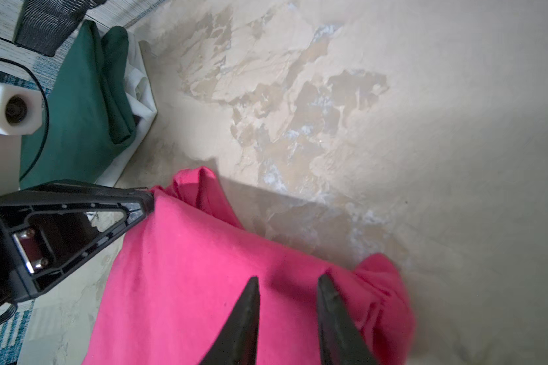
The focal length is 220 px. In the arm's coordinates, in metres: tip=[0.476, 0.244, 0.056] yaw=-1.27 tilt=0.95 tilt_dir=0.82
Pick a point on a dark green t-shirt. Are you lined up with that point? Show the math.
Dark green t-shirt: at (79, 106)
Where the gripper would land, going straight down: (307, 285)
Offset right in the image ≈ -0.290 m
Offset up in the image ≈ 0.173 m
Image right, in the arm's axes = (cos(yaw), sin(yaw)) = (cos(-1.27), sin(-1.27)) = (0.296, -0.955)
Image up, in the arm's axes = (-sin(yaw), cos(yaw)) = (0.955, 0.296)
Move = offset right × image right + offset up × image up = -0.290 × (0.296, -0.955) + 0.173 × (0.955, 0.296) = (0.079, 0.328) m
Target = tip + move = (0.476, 0.244) + (0.079, 0.328) = (0.555, 0.572) m
Distance to move = √(0.079² + 0.328²) = 0.337 m
Lined up (within 0.02 m)? 0.337 ≥ 0.02, so no
